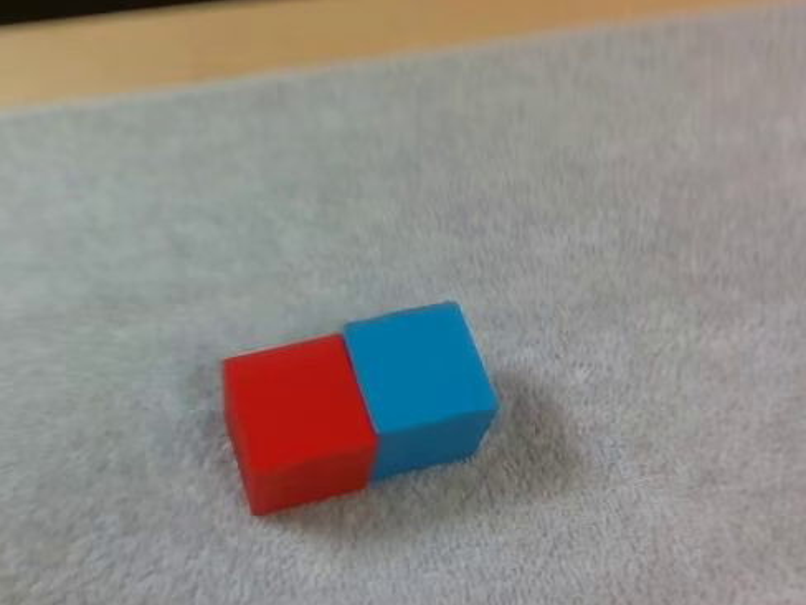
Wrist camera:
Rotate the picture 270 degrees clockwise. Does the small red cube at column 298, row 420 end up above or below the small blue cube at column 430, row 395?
Below

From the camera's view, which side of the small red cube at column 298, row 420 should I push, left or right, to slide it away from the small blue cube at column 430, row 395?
Right

